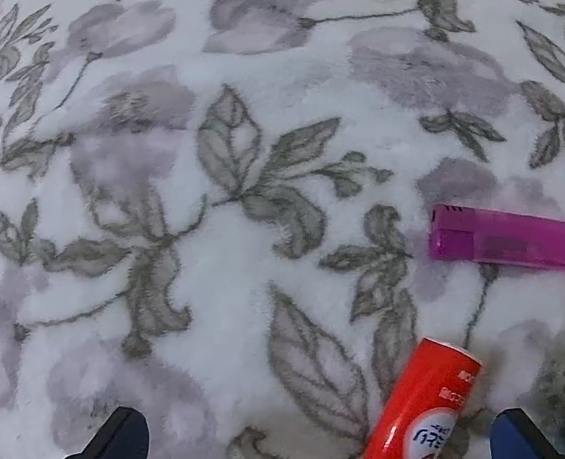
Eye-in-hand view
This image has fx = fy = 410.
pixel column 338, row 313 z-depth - 14.1 centimetres
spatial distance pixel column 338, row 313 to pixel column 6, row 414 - 15.4 centimetres
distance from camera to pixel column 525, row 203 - 14.7 centimetres
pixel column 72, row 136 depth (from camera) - 17.2 centimetres
